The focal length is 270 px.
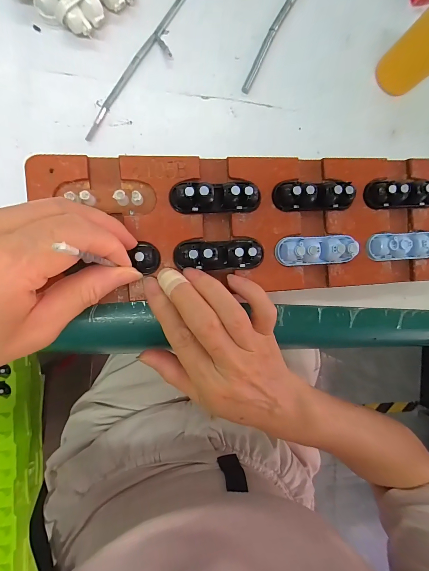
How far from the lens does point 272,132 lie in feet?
0.720

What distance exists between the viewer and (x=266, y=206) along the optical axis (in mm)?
200

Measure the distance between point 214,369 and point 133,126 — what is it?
0.184 metres

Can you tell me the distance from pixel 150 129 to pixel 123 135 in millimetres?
20

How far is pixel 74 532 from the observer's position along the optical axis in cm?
28.7

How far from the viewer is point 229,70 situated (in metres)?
0.211

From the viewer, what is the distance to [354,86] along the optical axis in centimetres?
22.8

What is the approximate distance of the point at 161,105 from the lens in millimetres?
206

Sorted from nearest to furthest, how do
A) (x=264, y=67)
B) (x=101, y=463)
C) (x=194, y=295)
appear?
1. (x=194, y=295)
2. (x=264, y=67)
3. (x=101, y=463)

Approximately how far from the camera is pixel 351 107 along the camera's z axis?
0.749 feet

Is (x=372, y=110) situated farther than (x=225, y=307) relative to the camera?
Yes

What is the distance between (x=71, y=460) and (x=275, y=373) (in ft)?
0.940

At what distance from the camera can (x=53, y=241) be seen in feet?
0.353

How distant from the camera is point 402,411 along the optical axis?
117.8cm

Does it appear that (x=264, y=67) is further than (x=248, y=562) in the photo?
Yes

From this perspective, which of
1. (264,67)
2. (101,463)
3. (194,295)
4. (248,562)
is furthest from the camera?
(101,463)

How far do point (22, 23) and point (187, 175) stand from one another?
0.154 metres

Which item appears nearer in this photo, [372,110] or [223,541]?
[223,541]

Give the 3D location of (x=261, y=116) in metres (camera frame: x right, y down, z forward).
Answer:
(0.037, -0.133, 0.216)

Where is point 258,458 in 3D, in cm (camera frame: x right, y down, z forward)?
(5.5, 21.4, 33.9)

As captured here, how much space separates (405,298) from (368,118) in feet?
0.519

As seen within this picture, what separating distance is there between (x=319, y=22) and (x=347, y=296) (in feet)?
0.741

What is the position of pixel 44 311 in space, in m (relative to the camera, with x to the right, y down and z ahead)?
(-0.079, 0.012, 0.127)
